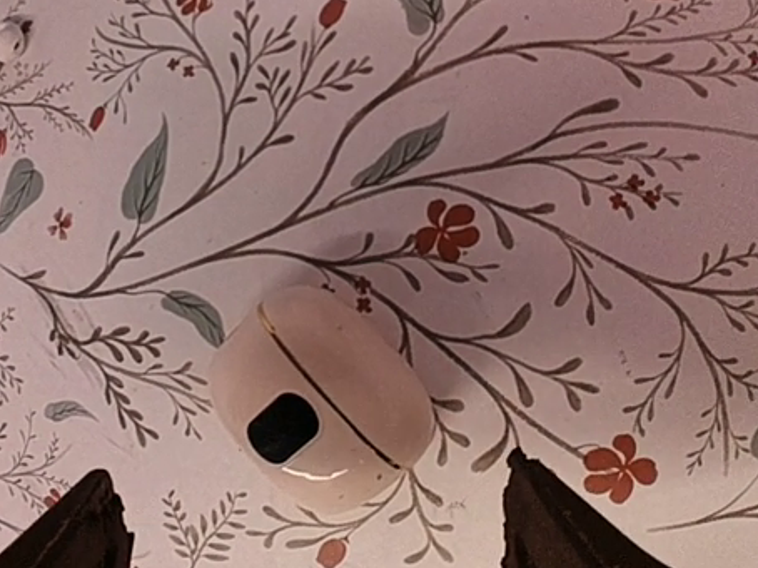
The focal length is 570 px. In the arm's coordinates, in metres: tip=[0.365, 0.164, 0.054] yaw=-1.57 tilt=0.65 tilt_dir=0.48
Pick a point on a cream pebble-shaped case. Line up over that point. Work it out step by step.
Cream pebble-shaped case: at (321, 395)
Where the gripper would land: (350, 459)
Gap right in the picture ~ -0.006 m
Gap up in the picture ~ 0.015 m
Picture right, in the arm's axes = (cos(yaw), sin(yaw)) = (cos(-1.57), sin(-1.57)) = (0.001, -1.000)
Picture up, in the arm's axes = (-sin(yaw), cos(yaw)) = (1.000, 0.001)
Move = gap right * picture right + gap up * picture up = -0.006 * (0.001, -1.000) + 0.015 * (1.000, 0.001) = (0.015, 0.006) m
Target = tip + move = (0.365, 0.164) + (0.015, 0.006) = (0.380, 0.170) m
Distance to move = sqrt(0.015**2 + 0.006**2) = 0.016 m
Lined up to begin with (within 0.02 m)? 0.016 < 0.02, so yes
